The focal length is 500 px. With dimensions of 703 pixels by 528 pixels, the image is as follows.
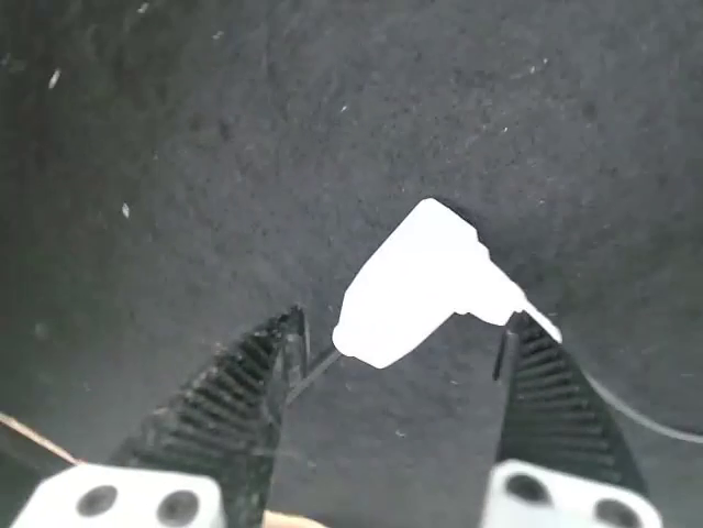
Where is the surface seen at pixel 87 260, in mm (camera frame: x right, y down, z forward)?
(-88, 1, 171)

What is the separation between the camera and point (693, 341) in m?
0.173

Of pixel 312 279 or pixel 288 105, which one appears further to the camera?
pixel 312 279

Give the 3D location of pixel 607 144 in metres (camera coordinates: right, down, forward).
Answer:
(0.074, -0.032, 0.141)

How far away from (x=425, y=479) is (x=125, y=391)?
0.429ft

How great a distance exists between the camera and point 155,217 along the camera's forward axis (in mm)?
162

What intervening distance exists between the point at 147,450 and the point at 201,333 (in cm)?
10.5

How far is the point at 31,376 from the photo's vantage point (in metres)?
0.200

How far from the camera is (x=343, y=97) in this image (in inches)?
5.48

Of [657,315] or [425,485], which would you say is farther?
[425,485]

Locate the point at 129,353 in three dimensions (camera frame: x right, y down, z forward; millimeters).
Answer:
(-83, 37, 191)

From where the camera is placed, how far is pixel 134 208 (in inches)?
6.31

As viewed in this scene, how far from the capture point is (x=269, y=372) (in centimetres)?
10.4

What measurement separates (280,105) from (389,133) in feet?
0.105

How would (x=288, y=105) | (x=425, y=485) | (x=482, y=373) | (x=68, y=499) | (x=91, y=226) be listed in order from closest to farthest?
(x=68, y=499), (x=288, y=105), (x=91, y=226), (x=482, y=373), (x=425, y=485)

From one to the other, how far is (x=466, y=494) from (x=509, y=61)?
0.179 metres

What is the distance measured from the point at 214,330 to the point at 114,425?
0.072 metres

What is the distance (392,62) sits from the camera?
134 mm

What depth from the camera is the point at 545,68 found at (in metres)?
0.133

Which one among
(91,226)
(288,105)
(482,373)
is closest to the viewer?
(288,105)

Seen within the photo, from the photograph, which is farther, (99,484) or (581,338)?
(581,338)

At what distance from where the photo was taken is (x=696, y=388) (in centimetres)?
18.4

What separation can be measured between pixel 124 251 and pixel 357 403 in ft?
0.338
